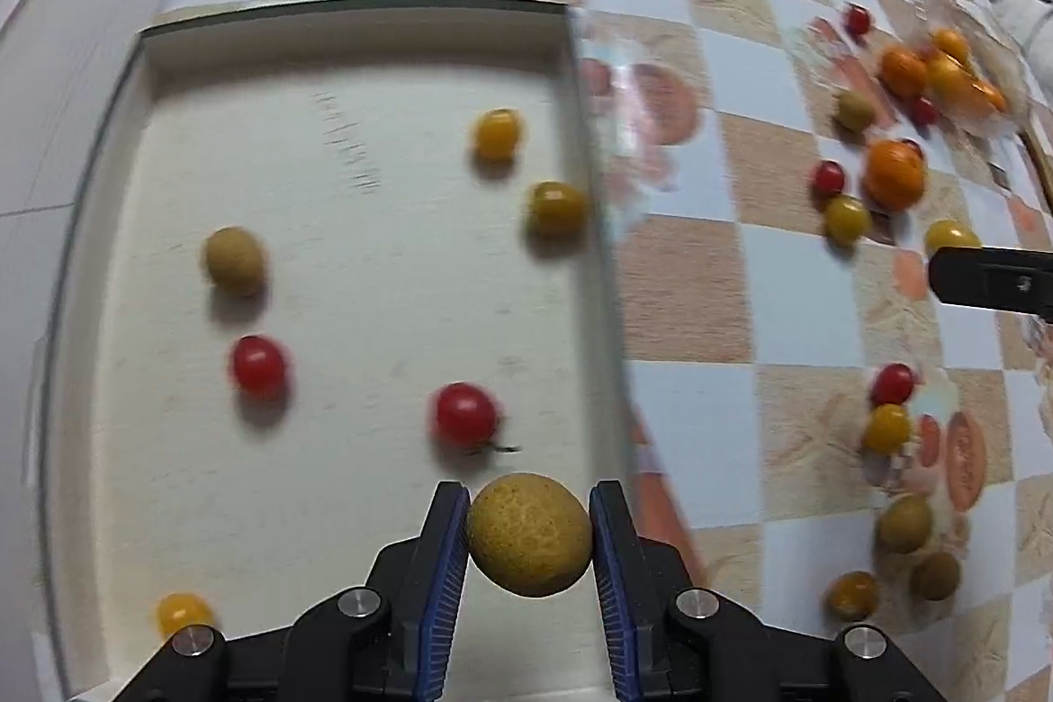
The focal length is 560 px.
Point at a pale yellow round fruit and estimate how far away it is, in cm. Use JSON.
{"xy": [526, 534], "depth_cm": 10.3}
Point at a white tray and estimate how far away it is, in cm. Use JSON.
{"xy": [317, 128], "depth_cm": 21.6}
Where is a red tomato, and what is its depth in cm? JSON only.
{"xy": [256, 363], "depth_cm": 17.0}
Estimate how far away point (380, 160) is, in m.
0.22
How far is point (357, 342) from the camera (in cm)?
19.7
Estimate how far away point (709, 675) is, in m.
0.06
